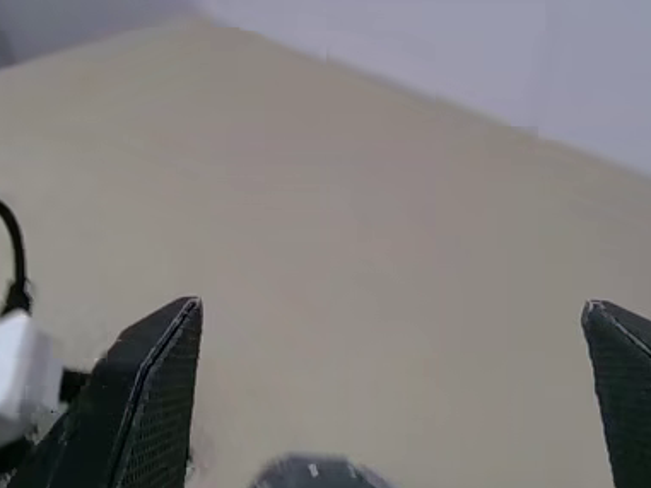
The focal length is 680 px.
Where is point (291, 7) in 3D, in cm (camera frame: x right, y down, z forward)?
(-4.1, -28.0, 78.5)

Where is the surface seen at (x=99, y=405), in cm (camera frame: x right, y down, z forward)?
(-2.5, 1.8, 7.5)

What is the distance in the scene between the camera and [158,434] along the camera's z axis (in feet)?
0.266

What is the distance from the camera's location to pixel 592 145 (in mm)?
636

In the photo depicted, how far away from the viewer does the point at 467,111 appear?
717mm

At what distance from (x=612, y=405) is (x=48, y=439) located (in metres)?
0.075

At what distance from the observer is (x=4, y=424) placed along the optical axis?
0.252m

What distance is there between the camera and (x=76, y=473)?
0.222 feet

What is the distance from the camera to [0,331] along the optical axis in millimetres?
269

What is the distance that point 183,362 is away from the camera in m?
0.095

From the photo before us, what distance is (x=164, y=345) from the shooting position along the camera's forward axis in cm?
8.9

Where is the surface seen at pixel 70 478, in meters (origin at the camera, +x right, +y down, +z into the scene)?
(-0.025, 0.023, 0.067)

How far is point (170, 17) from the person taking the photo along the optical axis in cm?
90.9
